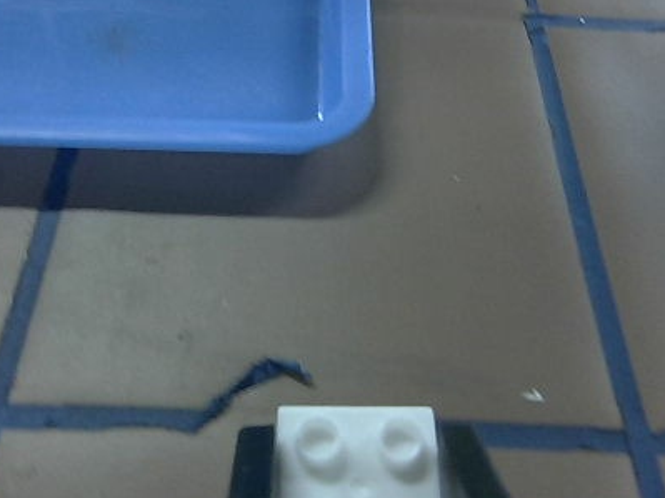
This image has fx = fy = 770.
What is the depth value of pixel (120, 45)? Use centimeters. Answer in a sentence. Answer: The range from the camera to pixel (120, 45) is 40.8 centimeters.
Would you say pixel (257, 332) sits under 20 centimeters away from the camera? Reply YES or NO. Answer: NO
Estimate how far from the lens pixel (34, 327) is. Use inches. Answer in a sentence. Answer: The estimated depth of pixel (34, 327) from the camera is 12.1 inches.
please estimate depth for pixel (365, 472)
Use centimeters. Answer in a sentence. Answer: In this image, the depth of pixel (365, 472) is roughly 14.7 centimeters.
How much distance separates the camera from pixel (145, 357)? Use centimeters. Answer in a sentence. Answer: From the lens, pixel (145, 357) is about 30.3 centimeters away.
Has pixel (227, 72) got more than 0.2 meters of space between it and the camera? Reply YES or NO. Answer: YES
